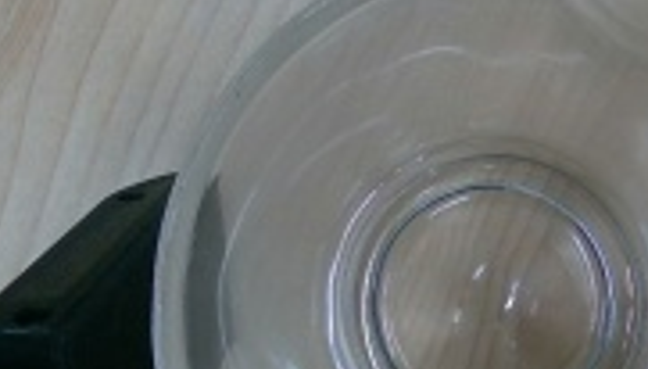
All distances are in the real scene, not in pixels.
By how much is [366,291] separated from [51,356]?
0.091m

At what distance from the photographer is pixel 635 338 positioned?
0.136 m

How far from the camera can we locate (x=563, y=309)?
0.149 metres

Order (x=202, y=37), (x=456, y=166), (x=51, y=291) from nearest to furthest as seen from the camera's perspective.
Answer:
1. (x=51, y=291)
2. (x=456, y=166)
3. (x=202, y=37)

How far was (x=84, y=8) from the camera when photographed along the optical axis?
184 mm

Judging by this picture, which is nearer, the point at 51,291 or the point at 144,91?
the point at 51,291

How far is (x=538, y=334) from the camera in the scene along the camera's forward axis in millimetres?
150

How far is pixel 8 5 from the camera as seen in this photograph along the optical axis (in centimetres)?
18.8

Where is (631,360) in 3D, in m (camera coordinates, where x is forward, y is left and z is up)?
(0.136, -0.056, -0.032)

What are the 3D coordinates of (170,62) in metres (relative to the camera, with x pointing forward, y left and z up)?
(0.178, 0.033, 0.027)

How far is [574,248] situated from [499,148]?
0.026m

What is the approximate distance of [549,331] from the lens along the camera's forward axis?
15.0 centimetres

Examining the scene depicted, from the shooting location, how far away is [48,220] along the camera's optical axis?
0.584 feet

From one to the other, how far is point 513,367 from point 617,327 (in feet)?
0.073

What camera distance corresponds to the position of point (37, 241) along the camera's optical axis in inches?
6.99

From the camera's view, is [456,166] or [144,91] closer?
[456,166]

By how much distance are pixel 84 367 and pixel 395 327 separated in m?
0.093
